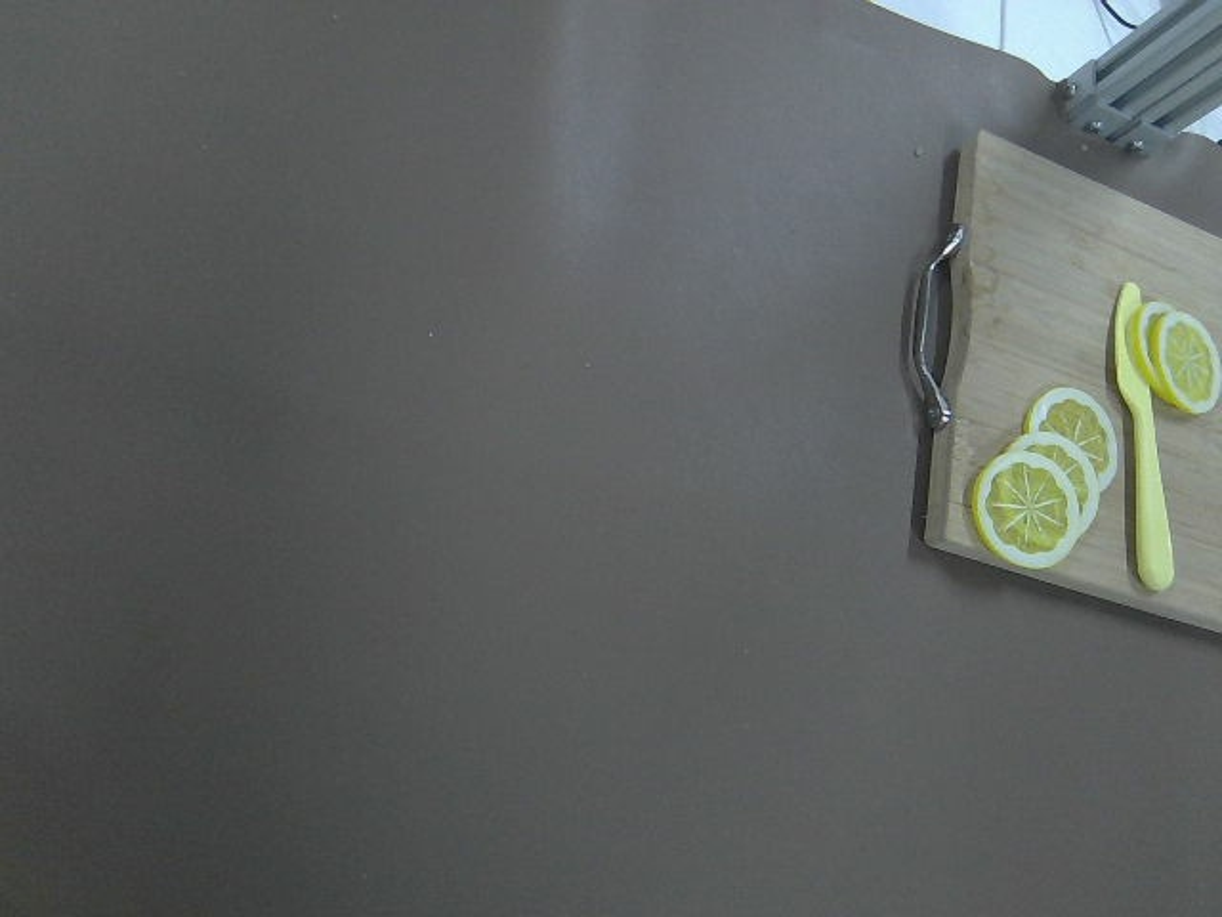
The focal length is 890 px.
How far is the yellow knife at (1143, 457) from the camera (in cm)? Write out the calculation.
Real size ≈ 17.0 cm
Opposite edges: (1124, 285), (1158, 589)
Size in pixels = √((1158 - 1124)² + (589 - 285)²) = 306 px
Depth = focal length · real size / size in pixels = 890 · 17.0 / 306 = 49.4 cm
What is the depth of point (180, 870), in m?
0.309
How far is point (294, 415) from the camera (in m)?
0.357
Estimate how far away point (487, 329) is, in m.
0.391
